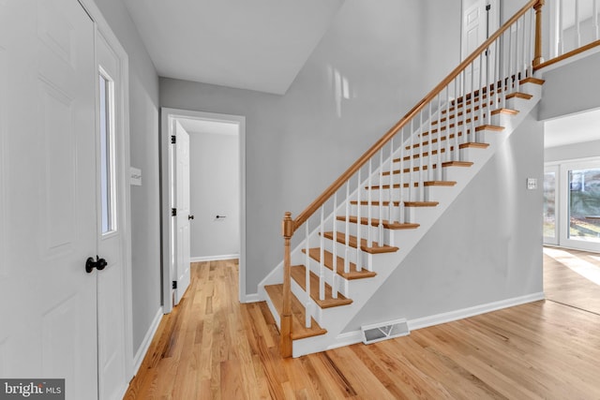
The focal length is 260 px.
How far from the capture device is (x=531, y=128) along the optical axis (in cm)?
290

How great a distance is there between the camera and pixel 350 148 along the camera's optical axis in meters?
3.34

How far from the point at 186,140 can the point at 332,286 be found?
254 cm

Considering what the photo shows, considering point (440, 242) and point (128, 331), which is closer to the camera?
point (128, 331)

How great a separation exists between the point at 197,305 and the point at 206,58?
8.20ft

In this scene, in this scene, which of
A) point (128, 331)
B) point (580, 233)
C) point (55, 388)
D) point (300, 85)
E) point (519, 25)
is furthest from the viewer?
point (580, 233)

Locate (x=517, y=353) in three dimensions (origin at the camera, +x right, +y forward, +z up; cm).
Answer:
(170, 200, -120)

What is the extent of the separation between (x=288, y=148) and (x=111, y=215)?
1960mm

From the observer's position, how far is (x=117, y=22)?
154cm

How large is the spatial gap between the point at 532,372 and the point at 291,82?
3.14 m

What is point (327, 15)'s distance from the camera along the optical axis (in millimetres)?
1753

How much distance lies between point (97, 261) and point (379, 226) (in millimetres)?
1958

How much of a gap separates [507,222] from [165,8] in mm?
3715

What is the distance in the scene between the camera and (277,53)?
7.20ft

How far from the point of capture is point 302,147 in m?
3.13

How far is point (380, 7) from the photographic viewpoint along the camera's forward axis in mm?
3512

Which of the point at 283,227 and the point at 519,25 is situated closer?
the point at 283,227

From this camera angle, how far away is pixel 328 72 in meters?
3.25

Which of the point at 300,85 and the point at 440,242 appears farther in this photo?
the point at 300,85

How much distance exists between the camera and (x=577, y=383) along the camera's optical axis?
1688 mm

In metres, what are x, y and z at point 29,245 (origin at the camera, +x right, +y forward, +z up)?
(-0.89, 0.85, -0.15)

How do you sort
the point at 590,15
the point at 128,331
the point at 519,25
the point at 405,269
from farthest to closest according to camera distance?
1. the point at 590,15
2. the point at 519,25
3. the point at 405,269
4. the point at 128,331

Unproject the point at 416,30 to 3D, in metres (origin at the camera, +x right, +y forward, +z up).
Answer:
(1.68, 3.71, 2.45)
